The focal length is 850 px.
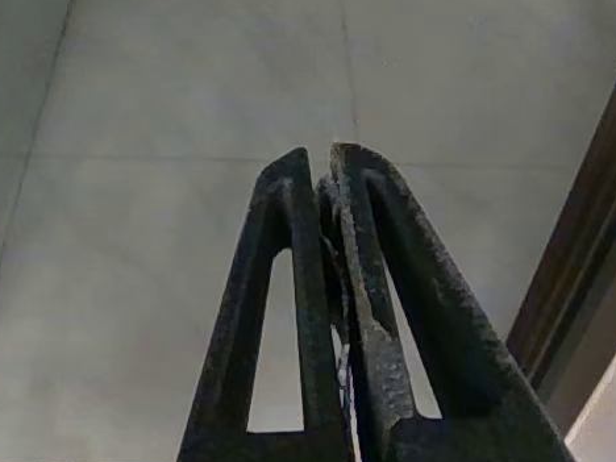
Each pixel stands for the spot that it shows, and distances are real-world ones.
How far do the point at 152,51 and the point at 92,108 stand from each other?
189 mm

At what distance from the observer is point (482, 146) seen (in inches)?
62.00

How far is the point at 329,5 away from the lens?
1.80 m

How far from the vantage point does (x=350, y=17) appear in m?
1.78

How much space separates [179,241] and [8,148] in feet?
1.24

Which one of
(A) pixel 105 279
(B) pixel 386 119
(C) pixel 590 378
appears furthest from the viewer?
(B) pixel 386 119

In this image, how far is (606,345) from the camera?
2.225 ft

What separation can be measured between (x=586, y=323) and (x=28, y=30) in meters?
1.36

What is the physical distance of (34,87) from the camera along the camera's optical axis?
159.2 centimetres

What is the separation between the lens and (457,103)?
164.0 cm

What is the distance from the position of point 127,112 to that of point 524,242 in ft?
2.45

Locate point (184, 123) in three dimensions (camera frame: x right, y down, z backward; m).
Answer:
(-0.232, -0.201, -1.558)

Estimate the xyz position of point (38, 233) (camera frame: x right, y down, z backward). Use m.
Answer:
(-0.448, 0.003, -1.384)

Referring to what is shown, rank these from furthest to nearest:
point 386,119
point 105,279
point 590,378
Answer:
point 386,119, point 105,279, point 590,378

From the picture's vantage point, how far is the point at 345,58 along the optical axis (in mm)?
1697

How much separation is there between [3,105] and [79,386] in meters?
0.61

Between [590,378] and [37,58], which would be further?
[37,58]

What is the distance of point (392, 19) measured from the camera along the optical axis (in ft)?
5.85

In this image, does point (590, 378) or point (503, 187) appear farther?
point (503, 187)

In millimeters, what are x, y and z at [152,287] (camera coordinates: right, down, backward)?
(-250, 87, -1338)

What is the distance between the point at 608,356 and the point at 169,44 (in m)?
1.23

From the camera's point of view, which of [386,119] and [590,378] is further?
[386,119]

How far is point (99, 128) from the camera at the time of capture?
1.54m
